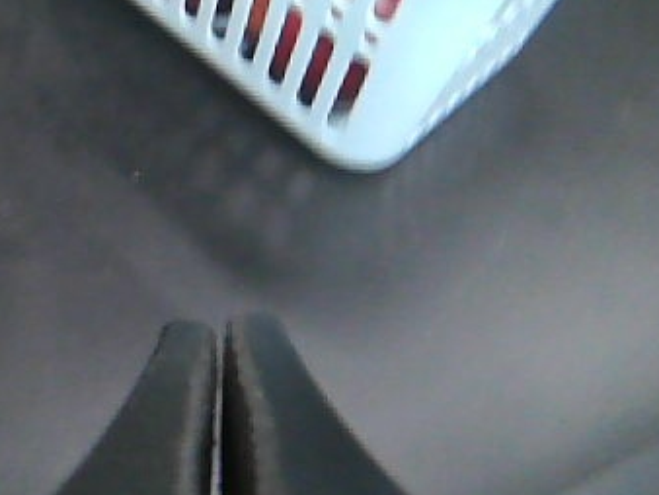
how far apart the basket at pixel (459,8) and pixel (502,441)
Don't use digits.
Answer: sixteen centimetres
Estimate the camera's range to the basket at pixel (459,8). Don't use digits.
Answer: thirty-three centimetres
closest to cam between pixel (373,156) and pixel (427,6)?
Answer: pixel (427,6)
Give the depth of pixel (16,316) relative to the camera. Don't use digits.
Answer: thirty-three centimetres
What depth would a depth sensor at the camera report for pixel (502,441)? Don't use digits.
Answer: thirty-six centimetres
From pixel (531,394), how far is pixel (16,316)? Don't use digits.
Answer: nineteen centimetres
